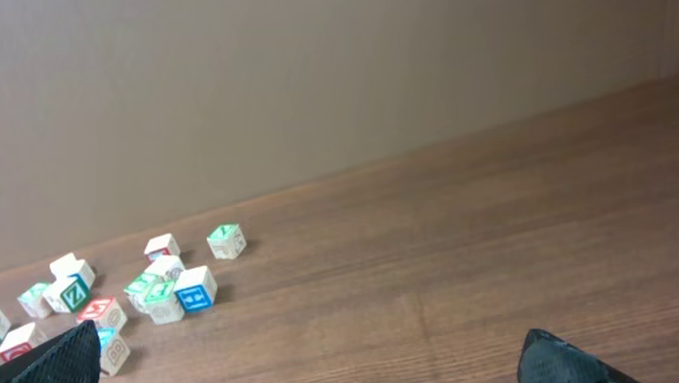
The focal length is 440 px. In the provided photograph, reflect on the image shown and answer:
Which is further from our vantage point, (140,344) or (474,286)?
(140,344)

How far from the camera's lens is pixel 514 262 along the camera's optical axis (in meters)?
0.377

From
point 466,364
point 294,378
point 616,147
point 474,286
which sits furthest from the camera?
point 616,147

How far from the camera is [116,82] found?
1.789ft

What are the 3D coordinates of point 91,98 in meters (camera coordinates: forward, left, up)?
(0.551, 0.328, 0.123)

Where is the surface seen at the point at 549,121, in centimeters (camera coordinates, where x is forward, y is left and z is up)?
(59.9, -27.9, 9.3)

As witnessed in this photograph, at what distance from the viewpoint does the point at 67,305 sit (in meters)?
0.483

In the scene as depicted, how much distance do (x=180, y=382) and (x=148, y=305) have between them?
0.315ft

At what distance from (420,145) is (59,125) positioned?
50.1 centimetres

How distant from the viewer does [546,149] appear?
531 mm

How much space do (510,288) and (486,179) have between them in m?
0.183

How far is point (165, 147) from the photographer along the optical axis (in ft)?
1.944

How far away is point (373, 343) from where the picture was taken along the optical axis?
337 mm

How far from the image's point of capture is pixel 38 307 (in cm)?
48.9

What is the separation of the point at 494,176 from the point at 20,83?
1.977ft

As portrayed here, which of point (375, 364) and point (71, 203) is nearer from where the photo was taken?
point (375, 364)

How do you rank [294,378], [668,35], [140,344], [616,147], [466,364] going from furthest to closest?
[668,35]
[616,147]
[140,344]
[294,378]
[466,364]

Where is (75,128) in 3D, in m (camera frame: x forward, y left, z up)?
(0.567, 0.360, 0.086)

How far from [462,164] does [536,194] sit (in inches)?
4.53

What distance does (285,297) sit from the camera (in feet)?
1.361

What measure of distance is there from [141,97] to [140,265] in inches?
8.68

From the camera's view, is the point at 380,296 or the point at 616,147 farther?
the point at 616,147

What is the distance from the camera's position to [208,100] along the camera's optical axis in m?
0.570
